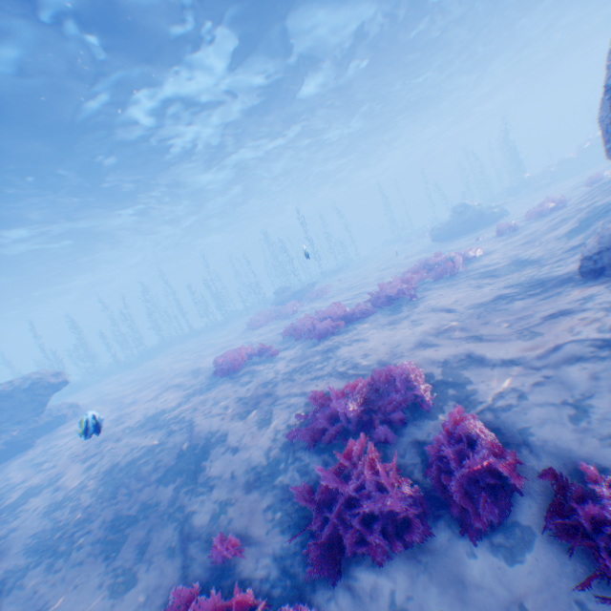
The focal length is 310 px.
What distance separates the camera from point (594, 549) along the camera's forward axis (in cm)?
258

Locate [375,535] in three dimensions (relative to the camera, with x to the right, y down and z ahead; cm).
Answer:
(83, 272, 362)

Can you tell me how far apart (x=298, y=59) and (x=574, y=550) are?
20828 millimetres

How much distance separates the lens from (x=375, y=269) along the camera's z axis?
2319 centimetres

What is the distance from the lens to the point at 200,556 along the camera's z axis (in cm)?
451

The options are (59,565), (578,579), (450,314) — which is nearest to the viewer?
(578,579)

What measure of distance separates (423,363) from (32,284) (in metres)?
45.5

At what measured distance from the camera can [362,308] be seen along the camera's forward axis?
11.2m

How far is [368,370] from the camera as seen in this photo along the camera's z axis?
6.69 meters

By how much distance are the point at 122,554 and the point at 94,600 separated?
23.8 inches

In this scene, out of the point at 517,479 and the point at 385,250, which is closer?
the point at 517,479

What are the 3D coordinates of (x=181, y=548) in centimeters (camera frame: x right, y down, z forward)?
(-191, 376, 473)

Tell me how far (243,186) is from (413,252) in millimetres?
19994

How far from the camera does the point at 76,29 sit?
10164 mm

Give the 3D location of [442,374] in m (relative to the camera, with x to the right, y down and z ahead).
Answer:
(2.39, 1.21, 5.33)

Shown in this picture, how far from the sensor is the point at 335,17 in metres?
14.6

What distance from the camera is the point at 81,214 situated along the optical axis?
23.4 metres

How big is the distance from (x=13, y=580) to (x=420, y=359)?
26.9 feet

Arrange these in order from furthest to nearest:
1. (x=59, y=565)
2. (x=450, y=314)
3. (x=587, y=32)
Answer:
(x=587, y=32)
(x=450, y=314)
(x=59, y=565)

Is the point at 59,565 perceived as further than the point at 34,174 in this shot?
No

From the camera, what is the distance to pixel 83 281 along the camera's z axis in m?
44.3

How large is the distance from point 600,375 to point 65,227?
104 feet
